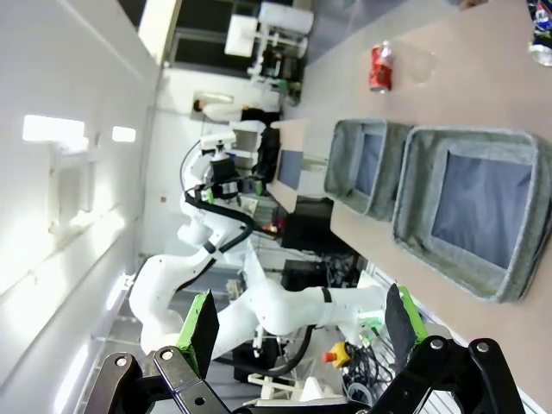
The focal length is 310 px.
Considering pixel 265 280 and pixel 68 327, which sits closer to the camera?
pixel 265 280

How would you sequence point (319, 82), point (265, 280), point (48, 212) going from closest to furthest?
point (265, 280), point (48, 212), point (319, 82)

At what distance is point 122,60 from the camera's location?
321.7cm

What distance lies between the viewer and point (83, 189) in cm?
275.2

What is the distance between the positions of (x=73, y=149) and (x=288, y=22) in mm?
3457

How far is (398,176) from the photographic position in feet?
2.091

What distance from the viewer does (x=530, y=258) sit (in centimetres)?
30.1

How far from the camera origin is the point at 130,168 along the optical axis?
14.005 feet

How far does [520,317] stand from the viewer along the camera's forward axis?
0.329 m

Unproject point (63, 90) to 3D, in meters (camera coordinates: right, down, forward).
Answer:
(-1.728, -1.030, 2.057)

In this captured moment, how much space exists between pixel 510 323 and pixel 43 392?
2952mm

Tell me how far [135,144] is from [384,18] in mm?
3749

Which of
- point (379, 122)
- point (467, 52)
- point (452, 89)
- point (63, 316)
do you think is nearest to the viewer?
point (467, 52)

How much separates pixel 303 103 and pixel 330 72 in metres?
0.977

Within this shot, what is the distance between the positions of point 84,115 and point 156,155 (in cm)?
262.8

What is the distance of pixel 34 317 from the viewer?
70.73 inches

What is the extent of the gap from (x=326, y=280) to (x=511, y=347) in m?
2.566

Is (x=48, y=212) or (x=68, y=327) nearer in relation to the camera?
(x=48, y=212)

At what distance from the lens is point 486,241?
0.417 metres

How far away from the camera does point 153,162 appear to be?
518.8 cm

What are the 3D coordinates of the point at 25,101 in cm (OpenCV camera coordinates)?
(-166.4, -76.5, 155.2)

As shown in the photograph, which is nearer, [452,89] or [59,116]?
[452,89]

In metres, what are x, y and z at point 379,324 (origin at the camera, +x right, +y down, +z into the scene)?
(0.315, 0.327, 0.875)
